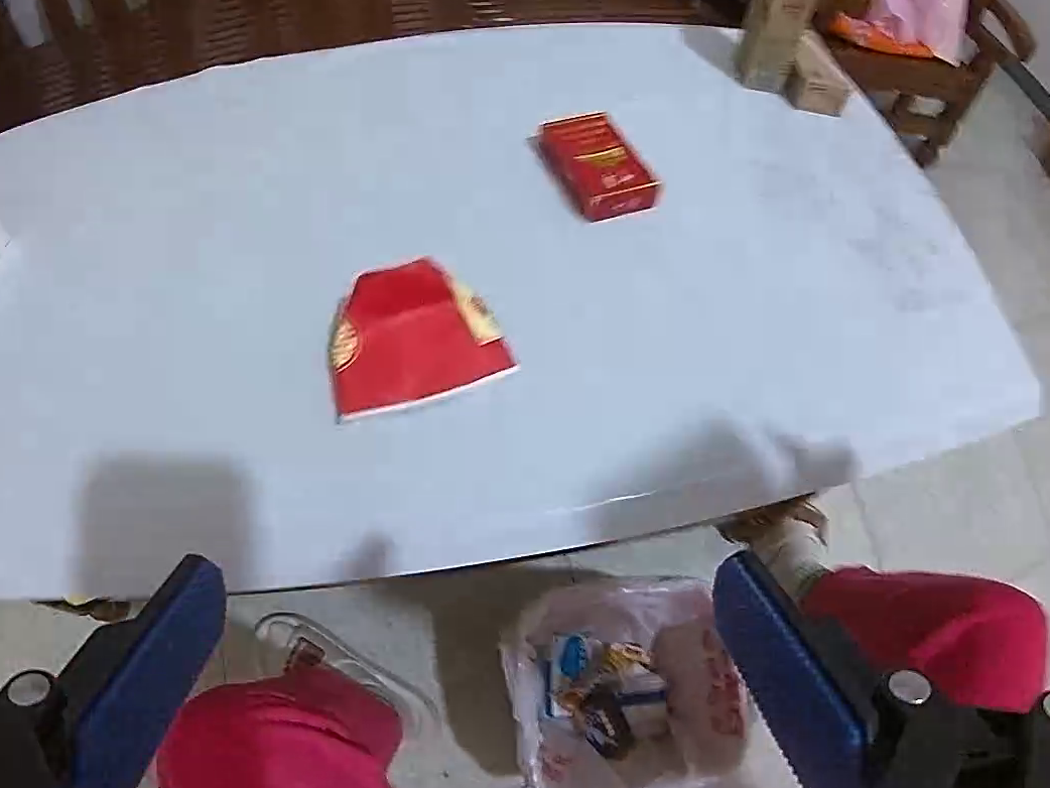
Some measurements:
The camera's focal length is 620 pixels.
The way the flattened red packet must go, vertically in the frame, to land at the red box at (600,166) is up.
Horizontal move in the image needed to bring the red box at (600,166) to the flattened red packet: left.
